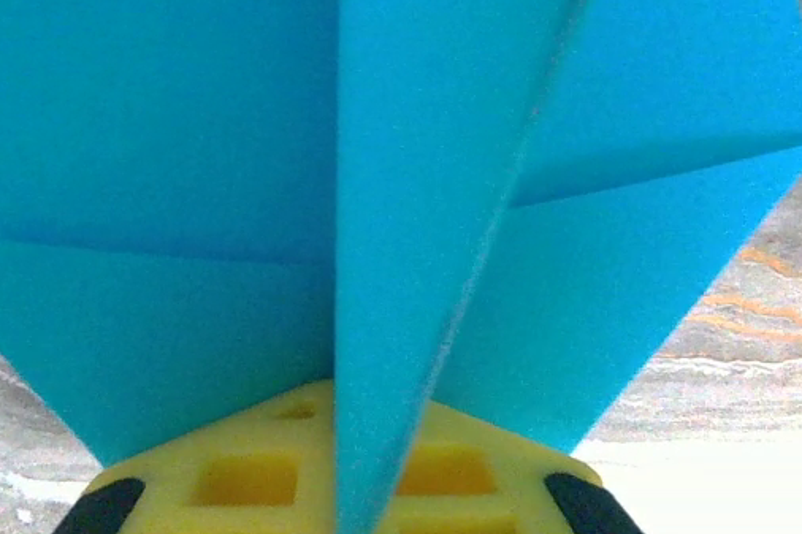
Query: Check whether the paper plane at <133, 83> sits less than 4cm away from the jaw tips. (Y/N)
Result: N.
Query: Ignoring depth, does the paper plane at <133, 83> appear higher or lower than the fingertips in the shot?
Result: Higher.
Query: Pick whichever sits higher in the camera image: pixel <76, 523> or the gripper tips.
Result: The gripper tips.
